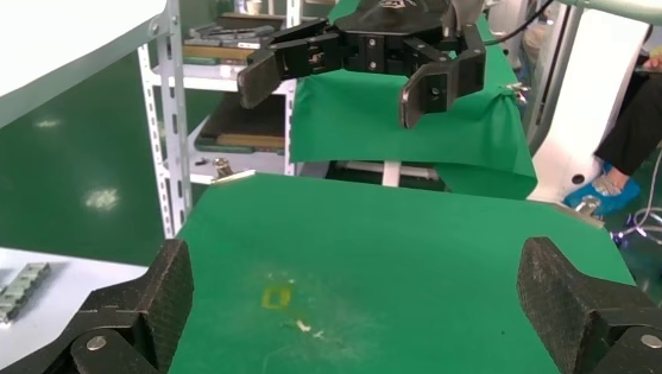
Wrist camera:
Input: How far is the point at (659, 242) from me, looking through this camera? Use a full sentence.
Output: The distance between the lens and the point at (659, 242) is 2.22 m.
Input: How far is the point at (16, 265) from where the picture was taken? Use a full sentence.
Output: The camera sees the point at (16, 265) at a depth of 0.81 m.
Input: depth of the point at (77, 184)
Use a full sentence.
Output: The estimated depth of the point at (77, 184) from the camera is 2.32 m.
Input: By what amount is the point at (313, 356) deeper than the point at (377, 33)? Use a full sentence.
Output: With the point at (377, 33) set to zero depth, the point at (313, 356) sits at 0.17 m.
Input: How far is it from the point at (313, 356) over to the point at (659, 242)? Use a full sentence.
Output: The distance from the point at (313, 356) to the point at (659, 242) is 2.21 m.
